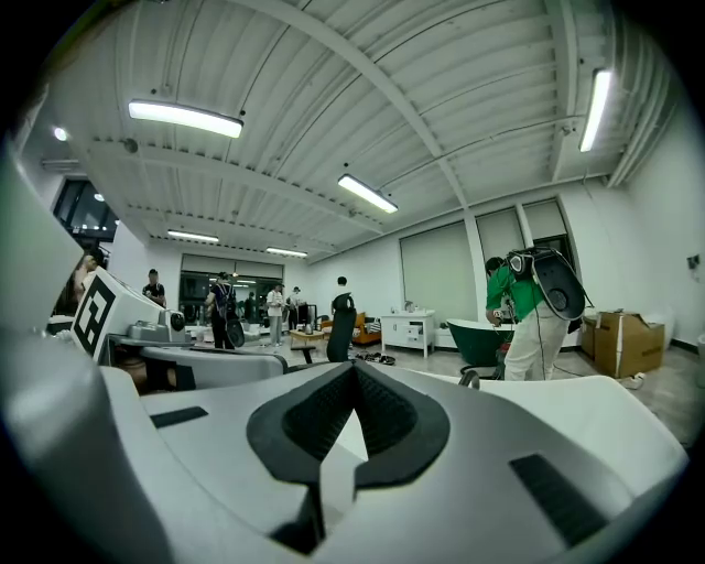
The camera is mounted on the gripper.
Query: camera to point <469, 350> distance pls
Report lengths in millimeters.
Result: Maybe 2158 millimeters.
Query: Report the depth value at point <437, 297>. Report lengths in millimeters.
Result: Maybe 3299 millimeters.
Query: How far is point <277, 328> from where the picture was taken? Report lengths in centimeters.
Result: That's 389.8 centimeters.
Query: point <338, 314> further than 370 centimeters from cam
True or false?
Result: false
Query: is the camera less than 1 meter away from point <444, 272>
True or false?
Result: false
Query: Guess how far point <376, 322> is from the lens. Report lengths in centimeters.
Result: It's 399.9 centimeters away.
